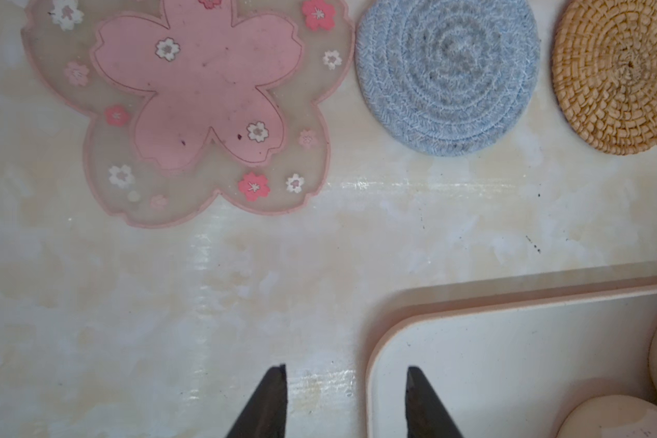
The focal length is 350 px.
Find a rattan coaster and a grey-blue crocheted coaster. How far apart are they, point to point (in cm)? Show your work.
Rattan coaster: pixel (627, 42), depth ≈ 21.4 cm
Grey-blue crocheted coaster: pixel (447, 40), depth ≈ 19.3 cm
Offset across the image ≈ 11.8 cm
Depth offset = 21.4 - 19.3 = 2.1 cm
Straight-line distance = √(offset across the image² + depth offset²) = √(11.8² + 2.1²) = 12.0 cm
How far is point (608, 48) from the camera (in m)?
0.212
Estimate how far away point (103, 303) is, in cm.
17.5
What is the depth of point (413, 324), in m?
0.193
